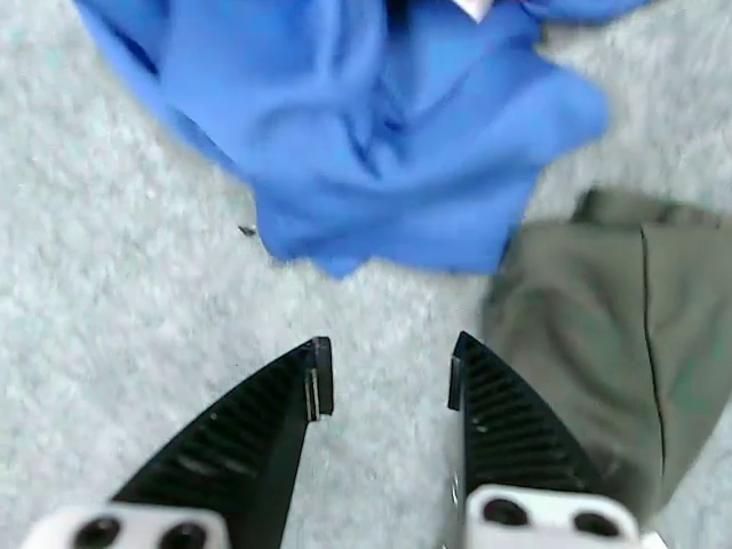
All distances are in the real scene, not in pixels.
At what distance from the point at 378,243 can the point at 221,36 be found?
0.289 ft

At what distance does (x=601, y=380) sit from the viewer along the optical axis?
209 millimetres

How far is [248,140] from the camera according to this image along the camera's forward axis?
127mm

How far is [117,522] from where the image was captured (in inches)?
2.82

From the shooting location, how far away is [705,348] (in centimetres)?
21.2

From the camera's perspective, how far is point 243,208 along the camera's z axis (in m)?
0.20

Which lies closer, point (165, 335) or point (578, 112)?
point (578, 112)

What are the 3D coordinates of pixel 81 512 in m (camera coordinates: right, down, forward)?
(-0.037, 0.034, 0.072)

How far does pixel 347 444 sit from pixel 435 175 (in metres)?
0.15

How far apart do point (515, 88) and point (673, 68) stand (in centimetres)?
9.2

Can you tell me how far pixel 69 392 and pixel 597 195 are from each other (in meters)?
0.23

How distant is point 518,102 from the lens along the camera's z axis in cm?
13.2

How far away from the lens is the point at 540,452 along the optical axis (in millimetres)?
89

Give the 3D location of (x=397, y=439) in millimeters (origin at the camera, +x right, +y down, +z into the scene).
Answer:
(21, 80, 243)

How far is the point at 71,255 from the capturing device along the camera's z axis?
20.4cm

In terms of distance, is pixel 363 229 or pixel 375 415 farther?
pixel 375 415

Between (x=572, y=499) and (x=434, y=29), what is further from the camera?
(x=434, y=29)
